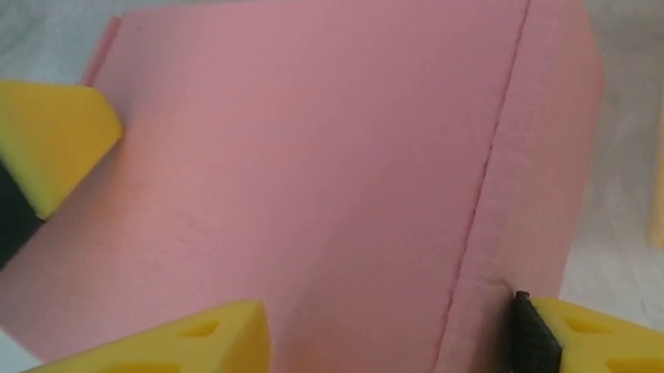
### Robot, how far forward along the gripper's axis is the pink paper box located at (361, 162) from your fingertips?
About 2.6 cm.

